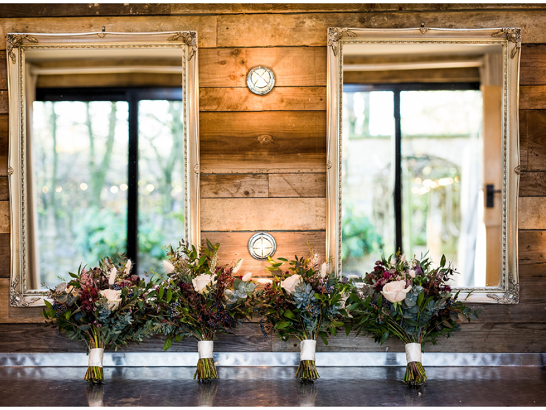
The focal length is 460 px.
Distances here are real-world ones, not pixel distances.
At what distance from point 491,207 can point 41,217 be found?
2.42m

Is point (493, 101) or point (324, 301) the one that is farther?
point (493, 101)

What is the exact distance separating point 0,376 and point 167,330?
95 centimetres

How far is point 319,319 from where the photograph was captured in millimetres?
2156

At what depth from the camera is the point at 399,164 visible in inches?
98.0

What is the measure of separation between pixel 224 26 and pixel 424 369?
210 centimetres

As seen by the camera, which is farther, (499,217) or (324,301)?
(499,217)

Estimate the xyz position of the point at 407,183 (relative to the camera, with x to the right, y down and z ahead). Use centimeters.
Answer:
(72, -11, 249)

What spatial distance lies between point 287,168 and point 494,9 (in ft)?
4.65

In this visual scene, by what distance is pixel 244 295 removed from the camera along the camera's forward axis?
210 centimetres

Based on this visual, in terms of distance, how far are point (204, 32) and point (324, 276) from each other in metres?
1.44

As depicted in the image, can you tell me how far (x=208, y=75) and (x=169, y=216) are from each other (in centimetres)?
79

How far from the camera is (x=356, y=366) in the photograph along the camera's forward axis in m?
2.42

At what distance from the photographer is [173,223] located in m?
2.45

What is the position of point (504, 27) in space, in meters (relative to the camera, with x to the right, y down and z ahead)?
(1.25, -0.96, 2.51)

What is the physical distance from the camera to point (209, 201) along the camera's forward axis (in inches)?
97.1

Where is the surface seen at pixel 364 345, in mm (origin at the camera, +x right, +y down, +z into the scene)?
(487, 752, 2465)

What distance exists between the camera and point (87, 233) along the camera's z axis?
2451mm

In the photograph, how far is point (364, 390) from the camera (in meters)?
2.11

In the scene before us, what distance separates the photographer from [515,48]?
2.49m
